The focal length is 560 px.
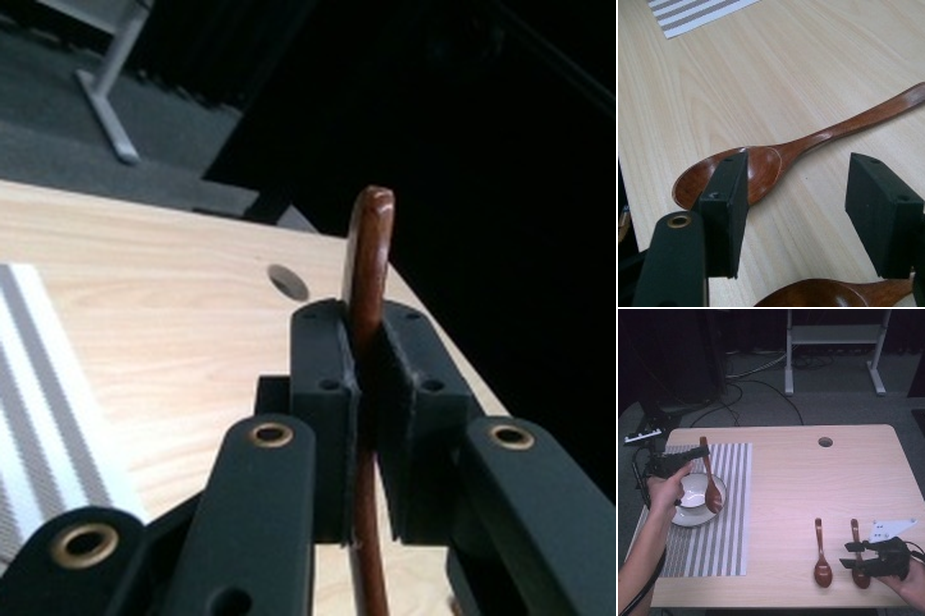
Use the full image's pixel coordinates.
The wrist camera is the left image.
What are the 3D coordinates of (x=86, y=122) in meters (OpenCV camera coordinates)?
(-0.778, -0.653, 1.944)

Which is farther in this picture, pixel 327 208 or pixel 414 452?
pixel 327 208

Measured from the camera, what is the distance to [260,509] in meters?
0.06

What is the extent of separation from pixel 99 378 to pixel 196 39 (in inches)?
98.26

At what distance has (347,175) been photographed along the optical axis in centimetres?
184.0

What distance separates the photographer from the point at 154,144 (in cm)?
212.9

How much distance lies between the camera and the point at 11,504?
24.8cm

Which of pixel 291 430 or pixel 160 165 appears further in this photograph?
pixel 160 165

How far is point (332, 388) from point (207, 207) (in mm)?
2037

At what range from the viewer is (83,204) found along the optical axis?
1.412ft

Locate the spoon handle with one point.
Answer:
(368, 262)

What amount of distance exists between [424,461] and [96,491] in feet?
0.80

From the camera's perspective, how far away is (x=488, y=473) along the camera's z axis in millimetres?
64

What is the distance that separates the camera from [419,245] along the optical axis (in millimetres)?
1643

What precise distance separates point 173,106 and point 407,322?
8.706 ft

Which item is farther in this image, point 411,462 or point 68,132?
point 68,132

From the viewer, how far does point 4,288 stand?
1.074ft

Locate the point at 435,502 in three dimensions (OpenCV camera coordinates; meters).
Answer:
(0.018, 0.028, 0.079)
